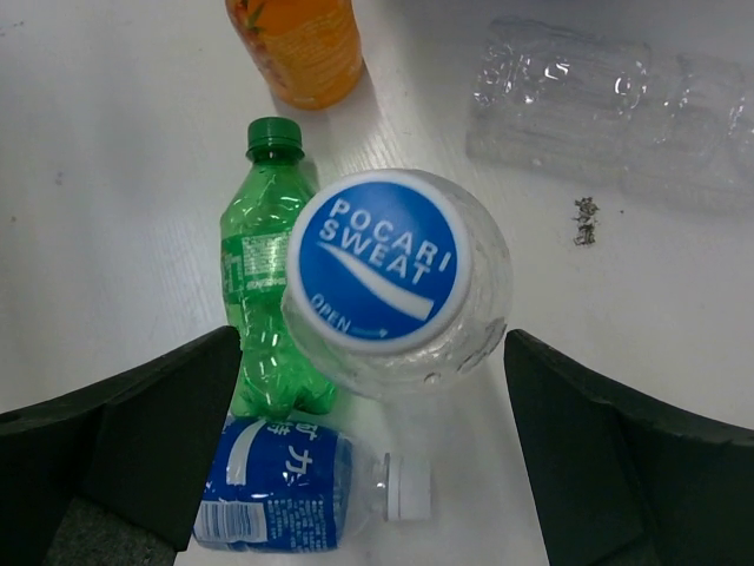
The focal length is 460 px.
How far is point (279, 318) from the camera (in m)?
0.226
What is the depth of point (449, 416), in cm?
26.6
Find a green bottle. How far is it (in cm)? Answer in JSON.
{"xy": [278, 382], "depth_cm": 22.7}
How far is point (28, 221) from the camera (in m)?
0.299
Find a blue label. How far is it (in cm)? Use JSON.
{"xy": [378, 260], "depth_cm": 6.9}
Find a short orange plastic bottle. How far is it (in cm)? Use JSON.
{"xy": [302, 44], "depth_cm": 23.1}
